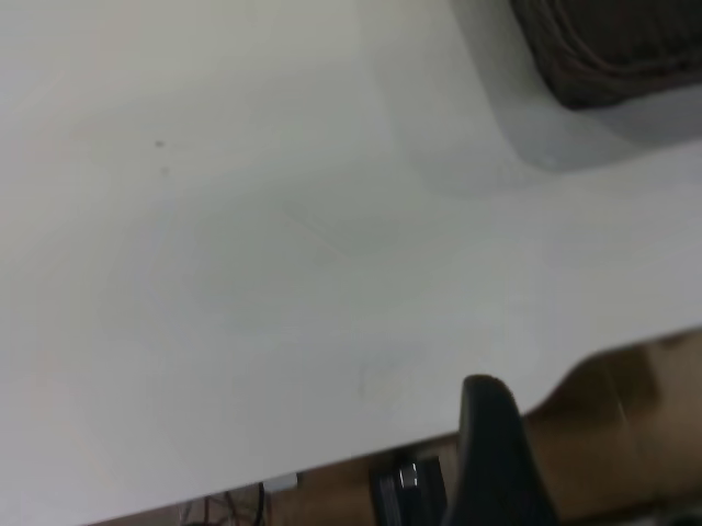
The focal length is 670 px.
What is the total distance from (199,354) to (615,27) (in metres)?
0.35

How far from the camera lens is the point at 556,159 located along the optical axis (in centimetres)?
44.5

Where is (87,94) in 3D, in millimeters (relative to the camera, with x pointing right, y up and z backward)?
(-191, 125, -479)

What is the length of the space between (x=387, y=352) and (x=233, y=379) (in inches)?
3.84

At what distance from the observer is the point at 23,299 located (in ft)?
1.45

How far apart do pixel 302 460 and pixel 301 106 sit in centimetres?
23.7

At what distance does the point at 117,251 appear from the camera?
446mm

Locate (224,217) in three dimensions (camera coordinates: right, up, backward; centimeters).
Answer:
(-8.9, 3.6, -44.8)

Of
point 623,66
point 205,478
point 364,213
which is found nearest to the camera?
point 623,66

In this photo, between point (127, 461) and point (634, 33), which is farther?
point (634, 33)

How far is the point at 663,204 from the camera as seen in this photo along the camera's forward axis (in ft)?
1.42

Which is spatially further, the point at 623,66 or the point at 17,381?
the point at 17,381

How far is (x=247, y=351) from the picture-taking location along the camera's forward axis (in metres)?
0.42

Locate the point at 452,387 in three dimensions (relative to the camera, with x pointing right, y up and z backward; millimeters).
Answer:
(57, -71, -407)

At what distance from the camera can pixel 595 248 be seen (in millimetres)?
427

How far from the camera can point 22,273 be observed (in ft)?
1.46

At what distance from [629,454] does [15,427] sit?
96.3cm

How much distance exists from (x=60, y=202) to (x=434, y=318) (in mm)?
263

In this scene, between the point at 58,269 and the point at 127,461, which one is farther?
the point at 58,269

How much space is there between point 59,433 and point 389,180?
0.26m

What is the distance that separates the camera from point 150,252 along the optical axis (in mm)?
444

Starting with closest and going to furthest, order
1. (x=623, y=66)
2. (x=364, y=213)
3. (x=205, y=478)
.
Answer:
(x=623, y=66) → (x=205, y=478) → (x=364, y=213)

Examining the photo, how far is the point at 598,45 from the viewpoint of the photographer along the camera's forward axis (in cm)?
44.8
